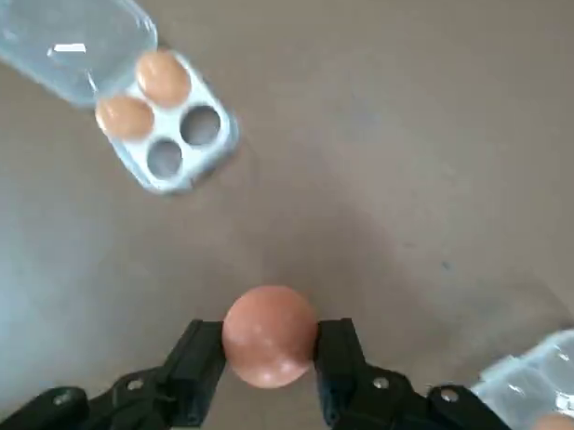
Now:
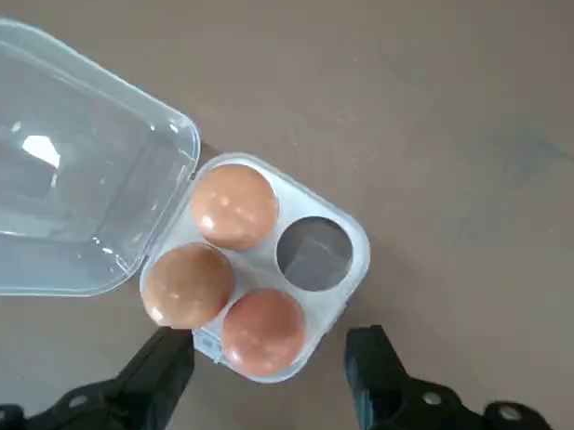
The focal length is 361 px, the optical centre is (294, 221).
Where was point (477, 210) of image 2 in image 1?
[317, 143]
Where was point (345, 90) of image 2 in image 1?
[263, 42]
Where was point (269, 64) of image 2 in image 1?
[225, 12]
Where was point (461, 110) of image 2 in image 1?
[328, 77]
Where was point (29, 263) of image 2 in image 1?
[47, 68]
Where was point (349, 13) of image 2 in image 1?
out of view
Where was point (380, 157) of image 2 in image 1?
[269, 90]
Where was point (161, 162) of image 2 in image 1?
[136, 45]
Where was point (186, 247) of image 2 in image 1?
[132, 96]
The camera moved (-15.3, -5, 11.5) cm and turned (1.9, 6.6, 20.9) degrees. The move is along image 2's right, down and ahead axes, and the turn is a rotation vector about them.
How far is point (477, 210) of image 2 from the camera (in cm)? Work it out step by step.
Match in image 1: (317, 143)
Lens distortion: small
Corrected for the turn = (317, 143) rotated by (-1.9, -6.6, -20.9) degrees = (249, 159)
Disparity in x = 249 - 477 = -228 px
Pixels from centre = 249 - 294 = -45 px
Depth = (focal length × move right - pixels from centre × move ahead) / disparity = (361 × (-15.3) - (-45) × 11.5) / (-228) = (-5523.3 - (-517.5)) / (-228) = -5005.8 / (-228) = 22.0 cm
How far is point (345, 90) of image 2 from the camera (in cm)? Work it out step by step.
Match in image 1: (263, 42)
Lens distortion: small
Corrected for the turn = (263, 42) rotated by (-1.9, -6.6, -20.9) degrees = (161, 82)
Disparity in x = 161 - 345 = -184 px
Pixels from centre = 161 - 294 = -133 px
Depth = (focal length × move right - pixels from centre × move ahead) / disparity = (361 × (-15.3) - (-133) × 11.5) / (-184) = (-5523.3 - (-1529.5)) / (-184) = -3993.8 / (-184) = 21.7 cm
